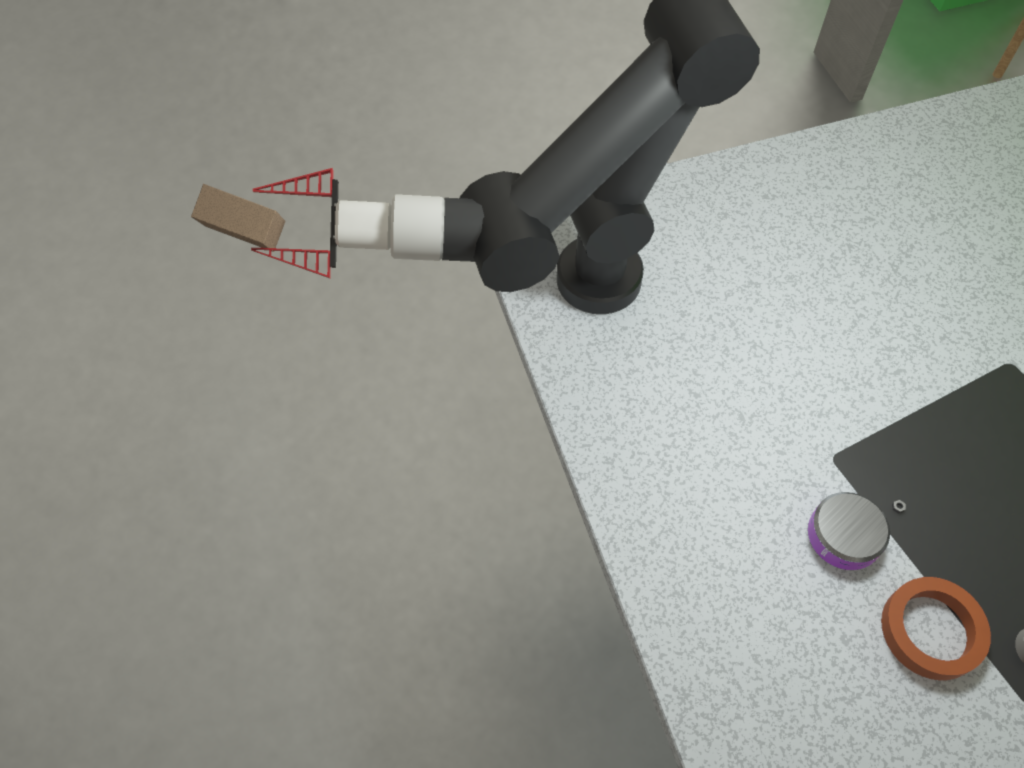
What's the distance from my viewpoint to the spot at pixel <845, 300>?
1.23 m
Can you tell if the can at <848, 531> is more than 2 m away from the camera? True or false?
False
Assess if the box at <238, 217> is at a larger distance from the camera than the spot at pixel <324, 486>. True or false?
False
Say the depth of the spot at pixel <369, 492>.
1.99 m
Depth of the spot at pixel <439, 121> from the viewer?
2.58 m
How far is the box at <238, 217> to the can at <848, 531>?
0.75 m
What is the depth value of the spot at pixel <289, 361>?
2.17 m
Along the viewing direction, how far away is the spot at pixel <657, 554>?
1.04 m
